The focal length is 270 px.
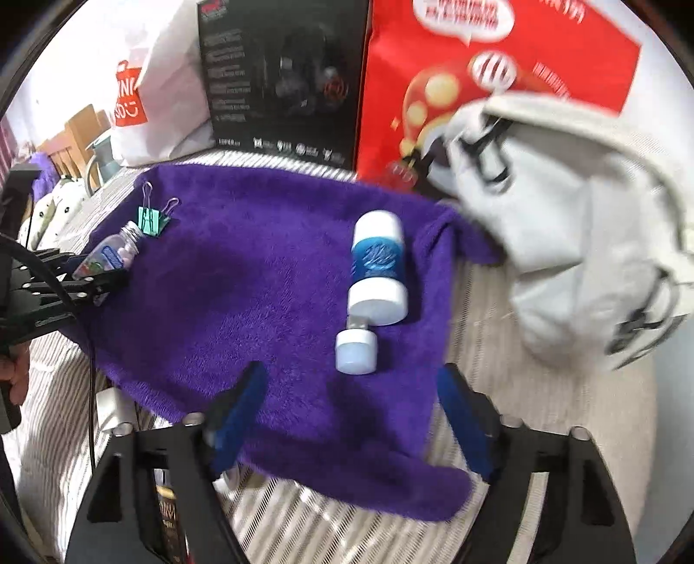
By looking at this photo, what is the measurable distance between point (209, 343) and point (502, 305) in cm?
23.0

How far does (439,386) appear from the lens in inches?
4.25

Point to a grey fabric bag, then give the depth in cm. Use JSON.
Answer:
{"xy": [564, 217], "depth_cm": 11.5}

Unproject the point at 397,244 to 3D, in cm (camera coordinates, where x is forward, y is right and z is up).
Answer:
(17.5, 3.0, 3.4)

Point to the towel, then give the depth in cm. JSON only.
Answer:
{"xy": [243, 304], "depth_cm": 18.1}

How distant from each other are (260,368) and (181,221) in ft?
0.69

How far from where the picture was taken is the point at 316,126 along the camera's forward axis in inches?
9.63

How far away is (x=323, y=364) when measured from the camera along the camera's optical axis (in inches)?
6.39

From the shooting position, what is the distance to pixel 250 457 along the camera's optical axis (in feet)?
0.34

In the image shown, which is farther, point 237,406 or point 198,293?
point 198,293

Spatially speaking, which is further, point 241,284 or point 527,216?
point 241,284

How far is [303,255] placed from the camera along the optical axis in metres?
0.21

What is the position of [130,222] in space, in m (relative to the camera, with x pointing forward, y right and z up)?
(0.185, -0.215, 0.070)

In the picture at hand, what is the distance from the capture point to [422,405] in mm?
125

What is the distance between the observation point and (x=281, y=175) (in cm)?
21.5

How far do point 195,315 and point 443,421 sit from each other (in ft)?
0.62

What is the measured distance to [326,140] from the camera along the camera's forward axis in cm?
25.6

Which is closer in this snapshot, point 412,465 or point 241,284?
point 412,465

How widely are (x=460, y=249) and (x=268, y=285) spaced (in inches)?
6.25
